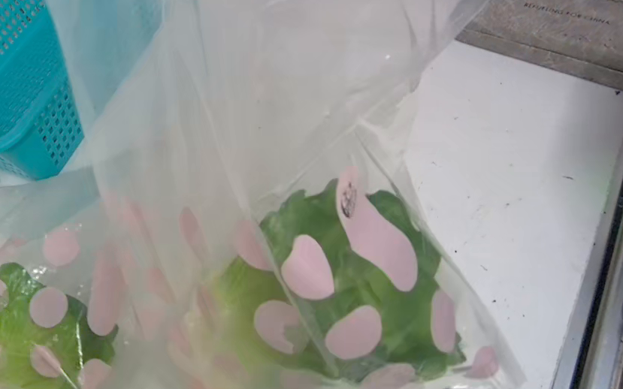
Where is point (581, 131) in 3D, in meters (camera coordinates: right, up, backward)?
(0.217, 0.054, -0.485)

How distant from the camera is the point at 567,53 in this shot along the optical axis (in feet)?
1.655

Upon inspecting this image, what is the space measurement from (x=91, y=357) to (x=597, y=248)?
369 mm

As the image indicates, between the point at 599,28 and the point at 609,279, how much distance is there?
0.694ft

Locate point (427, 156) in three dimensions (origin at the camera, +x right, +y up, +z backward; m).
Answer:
(0.096, 0.034, -0.481)

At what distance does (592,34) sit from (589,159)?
108 mm

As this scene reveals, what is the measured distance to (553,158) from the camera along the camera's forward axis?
473 millimetres

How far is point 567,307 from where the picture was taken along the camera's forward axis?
0.410 metres

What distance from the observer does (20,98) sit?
1.858ft

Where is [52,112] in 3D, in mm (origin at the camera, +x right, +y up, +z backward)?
(-249, 73, -443)

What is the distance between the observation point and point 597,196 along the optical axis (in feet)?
1.488

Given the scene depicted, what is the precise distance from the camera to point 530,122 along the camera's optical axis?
0.494 metres

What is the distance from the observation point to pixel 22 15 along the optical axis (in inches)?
24.29

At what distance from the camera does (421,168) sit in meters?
0.475

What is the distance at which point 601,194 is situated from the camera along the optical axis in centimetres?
45.4
